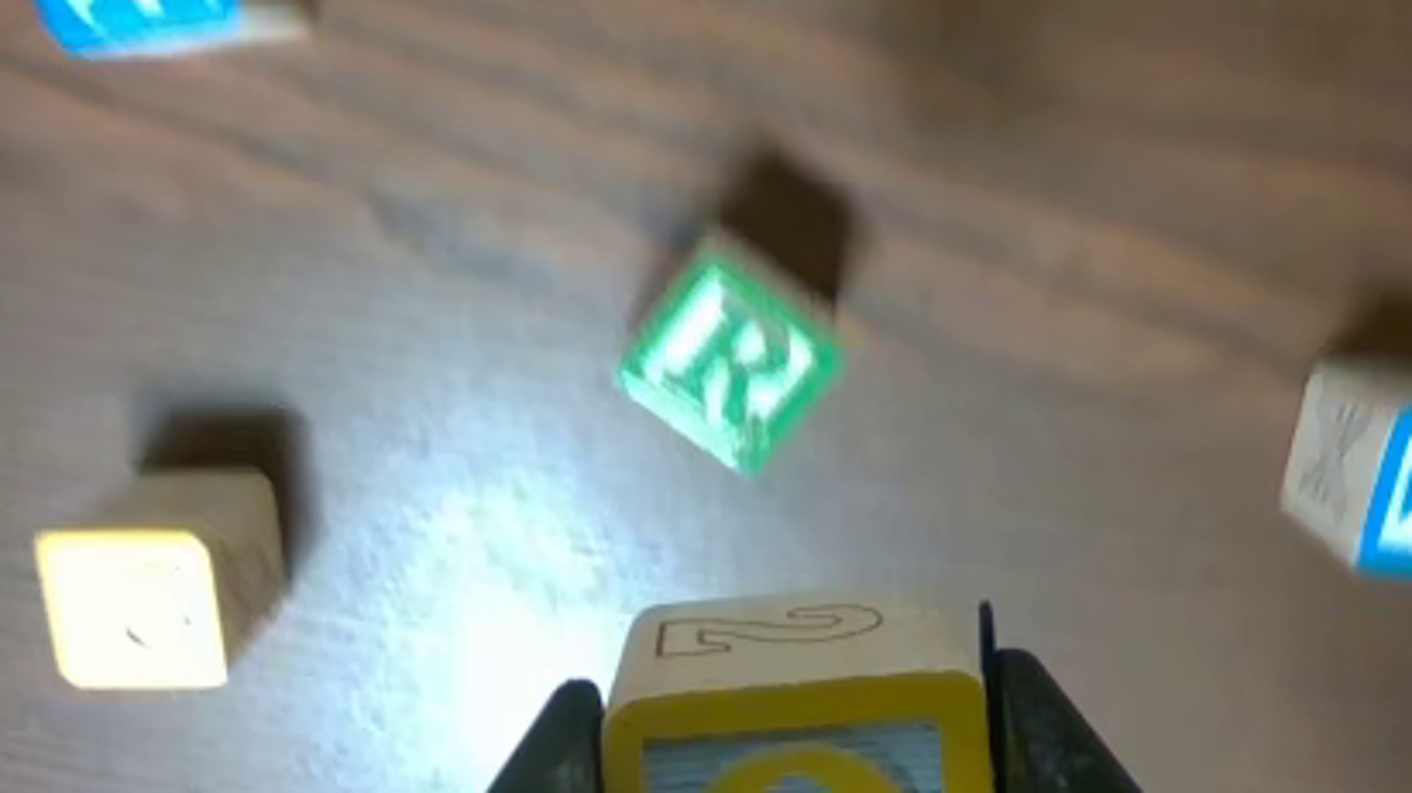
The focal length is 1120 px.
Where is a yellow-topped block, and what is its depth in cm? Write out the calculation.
Location: (163, 578)
Edges: (161, 475), (161, 688)
Size in pixels = 688 − 475 = 213 px
True size ≈ 4.1 cm
Distance = focal length × true size ÷ size in pixels = 1120 × 4.1 ÷ 213 = 21.6 cm
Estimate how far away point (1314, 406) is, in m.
0.220
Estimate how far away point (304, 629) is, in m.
0.233
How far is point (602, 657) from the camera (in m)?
0.235
